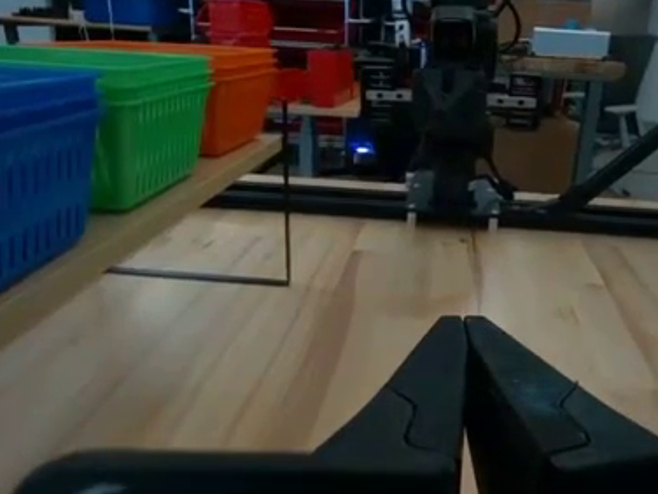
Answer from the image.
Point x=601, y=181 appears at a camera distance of 71.4 cm.
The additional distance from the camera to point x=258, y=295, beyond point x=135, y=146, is 26.6 cm.
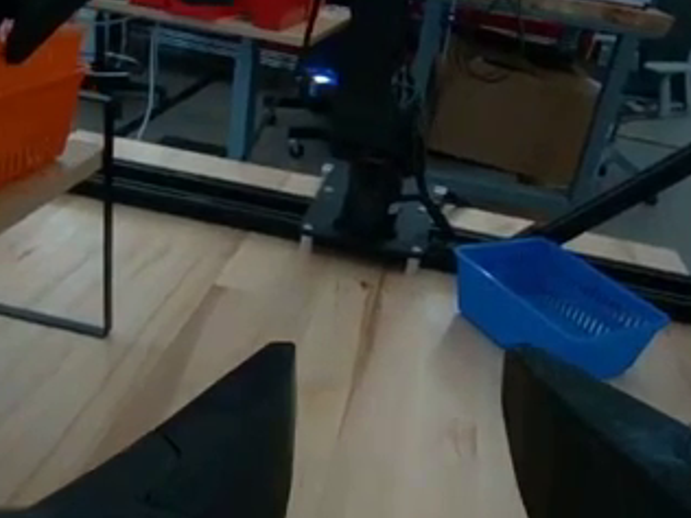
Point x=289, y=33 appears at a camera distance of 225.9 cm.
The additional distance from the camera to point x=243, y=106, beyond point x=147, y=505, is 261.9 cm.
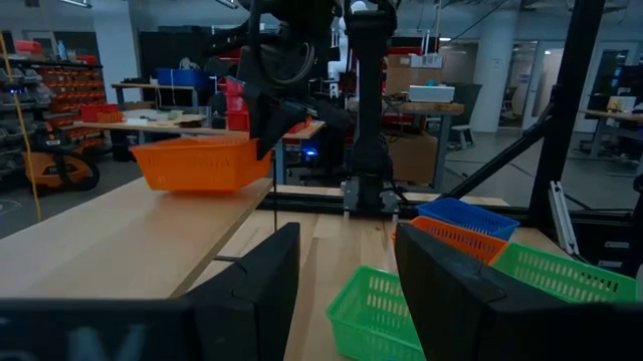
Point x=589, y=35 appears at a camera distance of 60.6 cm.
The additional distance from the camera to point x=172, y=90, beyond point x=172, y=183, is 378.7 cm.
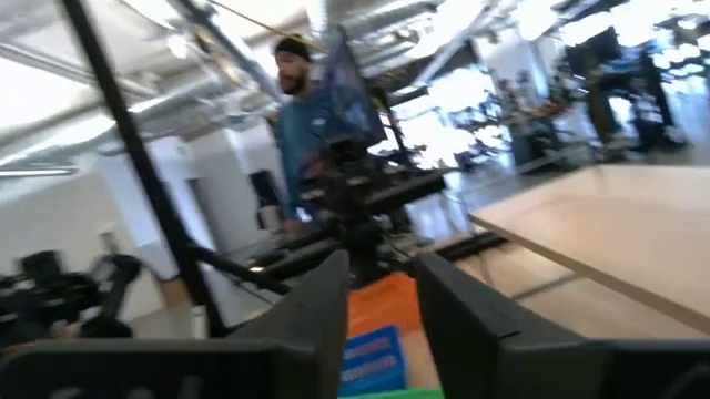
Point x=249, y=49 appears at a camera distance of 346.4 cm.
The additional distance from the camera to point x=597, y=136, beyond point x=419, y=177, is 249.0 cm.
